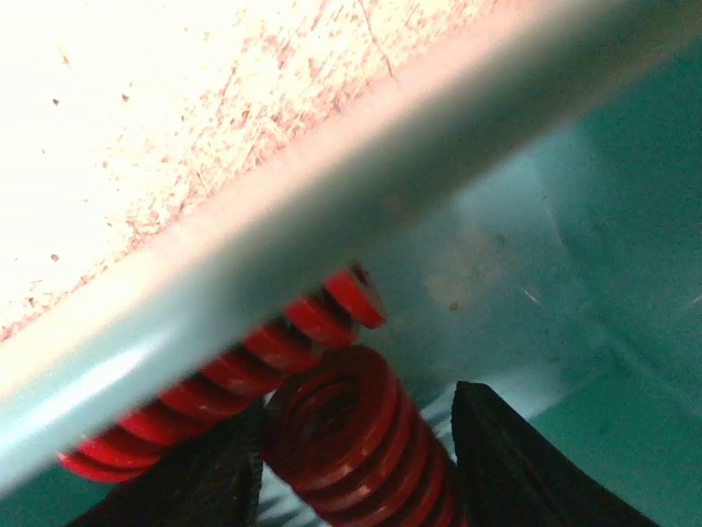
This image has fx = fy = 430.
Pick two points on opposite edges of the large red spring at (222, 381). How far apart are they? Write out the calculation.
Actual span ~ 1.0 cm
Opposite edges: (210, 363), (240, 409)
Apparent span = sqrt((240 - 210)**2 + (409 - 363)**2) = 55 px
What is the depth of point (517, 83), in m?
0.081
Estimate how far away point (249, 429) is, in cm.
7.4
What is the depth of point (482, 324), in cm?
10.4
